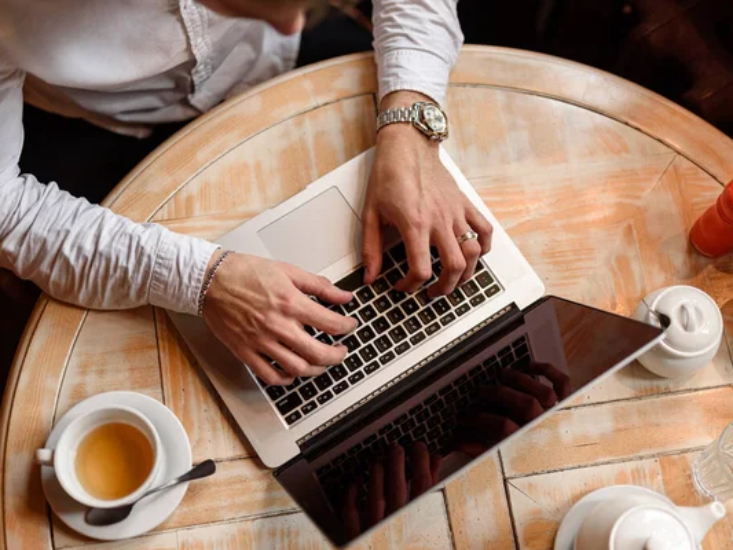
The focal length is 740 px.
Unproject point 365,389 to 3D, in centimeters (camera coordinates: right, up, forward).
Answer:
(0, -14, 92)

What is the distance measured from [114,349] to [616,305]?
2.22 feet

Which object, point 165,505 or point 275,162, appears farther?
point 275,162

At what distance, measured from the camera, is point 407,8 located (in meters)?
1.06

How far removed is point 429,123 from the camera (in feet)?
3.32

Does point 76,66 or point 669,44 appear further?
point 669,44

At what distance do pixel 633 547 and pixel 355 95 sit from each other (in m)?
0.70

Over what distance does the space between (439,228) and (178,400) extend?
402mm

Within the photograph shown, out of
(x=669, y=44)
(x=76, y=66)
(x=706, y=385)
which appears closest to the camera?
(x=76, y=66)

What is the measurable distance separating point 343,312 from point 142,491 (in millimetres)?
319

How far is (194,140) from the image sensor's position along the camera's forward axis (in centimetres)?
104

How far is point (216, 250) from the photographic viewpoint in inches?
37.7

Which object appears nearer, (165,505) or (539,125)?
(165,505)

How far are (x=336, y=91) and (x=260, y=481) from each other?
0.56 meters

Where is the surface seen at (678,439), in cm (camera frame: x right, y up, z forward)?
(41, -21, 96)

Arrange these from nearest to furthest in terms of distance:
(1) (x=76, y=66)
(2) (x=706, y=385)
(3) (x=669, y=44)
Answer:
(1) (x=76, y=66) < (2) (x=706, y=385) < (3) (x=669, y=44)

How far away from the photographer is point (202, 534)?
90 centimetres

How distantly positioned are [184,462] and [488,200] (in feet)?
1.76

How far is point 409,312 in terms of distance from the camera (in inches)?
37.5

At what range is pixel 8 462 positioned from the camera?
902 millimetres

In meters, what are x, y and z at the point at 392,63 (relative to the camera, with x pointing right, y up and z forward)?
(0.04, 0.30, 1.05)

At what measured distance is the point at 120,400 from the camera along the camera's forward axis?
92cm

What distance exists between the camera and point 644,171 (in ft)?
3.52
